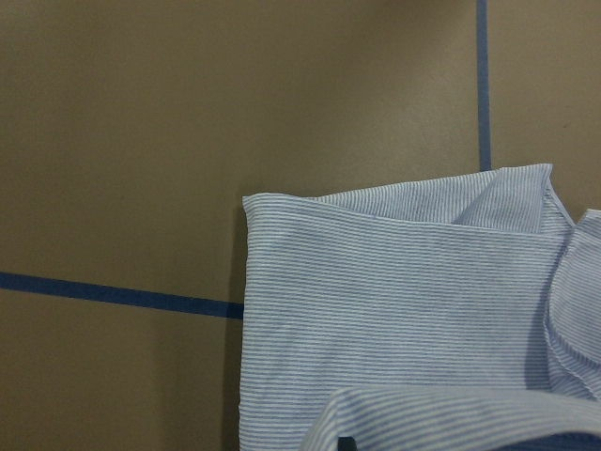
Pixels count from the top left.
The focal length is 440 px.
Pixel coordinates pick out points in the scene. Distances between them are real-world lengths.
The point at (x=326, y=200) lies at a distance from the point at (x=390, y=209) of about 44 millimeters.
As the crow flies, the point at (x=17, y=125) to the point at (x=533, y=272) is 368 millimeters.
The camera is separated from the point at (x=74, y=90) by 304 millimeters.
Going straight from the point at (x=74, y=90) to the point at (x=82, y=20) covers 56 millimeters.
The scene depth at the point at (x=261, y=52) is 335 millimeters.
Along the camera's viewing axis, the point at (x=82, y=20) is 314 millimeters out.
